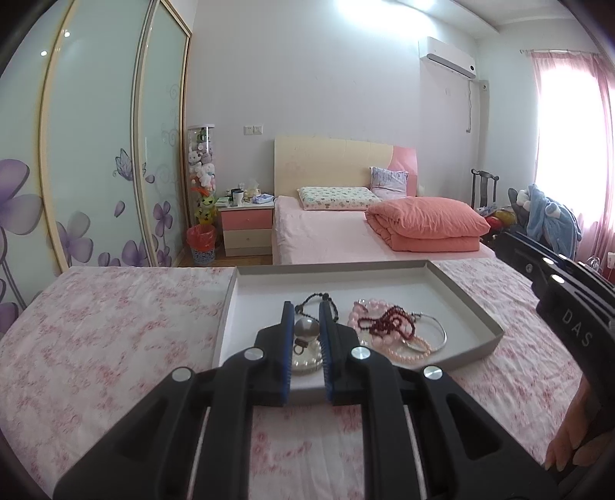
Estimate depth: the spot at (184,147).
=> approx. 1826 mm
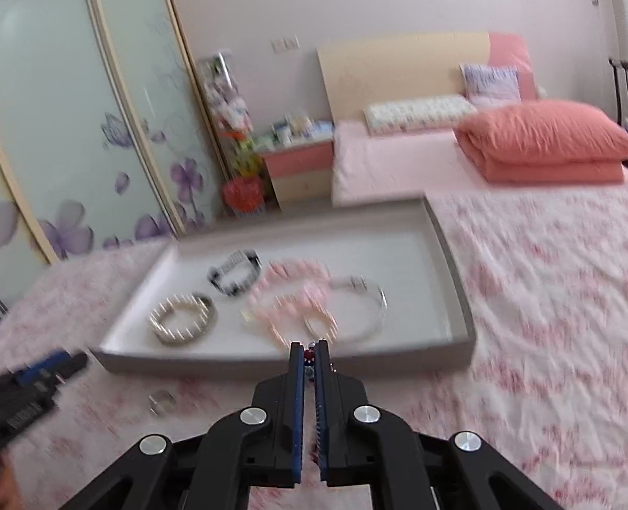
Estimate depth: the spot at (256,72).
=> approx. 1965 mm
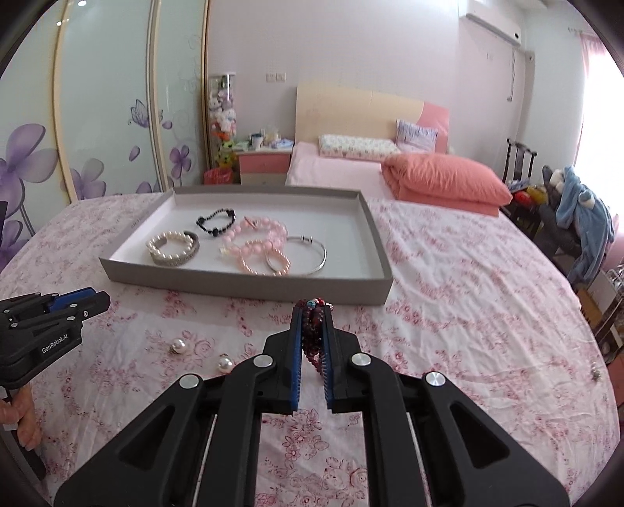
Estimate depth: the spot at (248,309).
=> approx. 212 mm
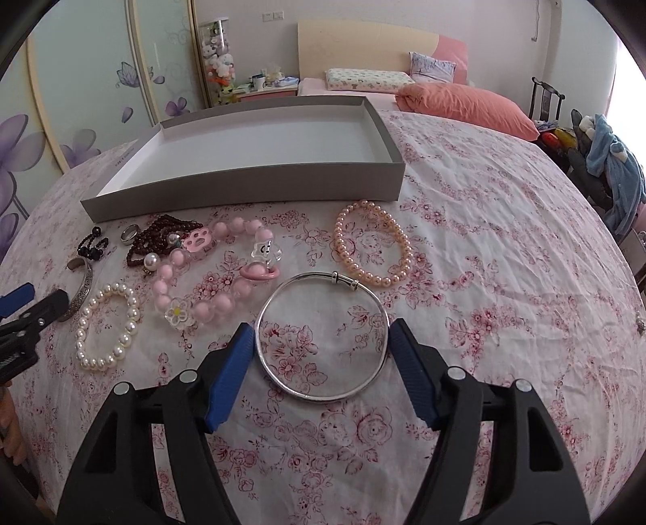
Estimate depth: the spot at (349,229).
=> approx. 169 mm
